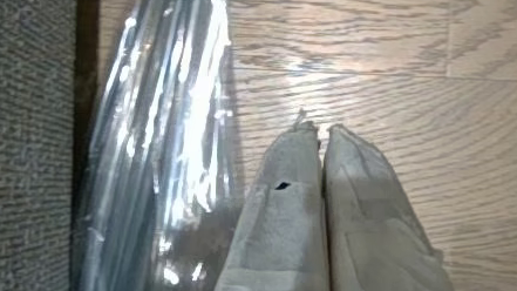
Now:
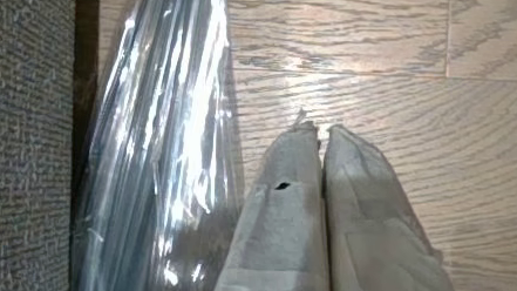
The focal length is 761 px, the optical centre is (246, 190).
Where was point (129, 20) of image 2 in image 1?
[130, 19]
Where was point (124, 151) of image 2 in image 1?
[125, 151]
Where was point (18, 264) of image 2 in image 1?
[18, 263]
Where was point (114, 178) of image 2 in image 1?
[115, 178]
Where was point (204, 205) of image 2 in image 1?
[205, 205]
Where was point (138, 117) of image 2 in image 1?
[139, 117]
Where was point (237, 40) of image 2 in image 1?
[238, 39]
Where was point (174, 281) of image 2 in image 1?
[174, 280]
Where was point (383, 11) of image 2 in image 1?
[384, 10]
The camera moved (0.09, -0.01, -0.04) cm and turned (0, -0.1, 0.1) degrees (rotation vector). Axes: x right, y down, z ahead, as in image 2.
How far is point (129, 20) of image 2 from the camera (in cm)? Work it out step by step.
Same point in image 1: (130, 19)
Lens distortion: small
With the camera's turn undone = (130, 19) rotated by (0, 0.1, -0.1) degrees = (131, 19)
Disparity in x = 131 − 129 = 2 px, too small to triangulate
Depth ≈ 55.1 cm
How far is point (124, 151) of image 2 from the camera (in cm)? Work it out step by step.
Same point in image 1: (125, 151)
Lens distortion: small
With the camera's turn undone = (125, 151) rotated by (0, 0.1, -0.1) degrees = (126, 151)
Disparity in x = 126 − 124 = 2 px, too small to triangulate
Depth ≈ 52.4 cm
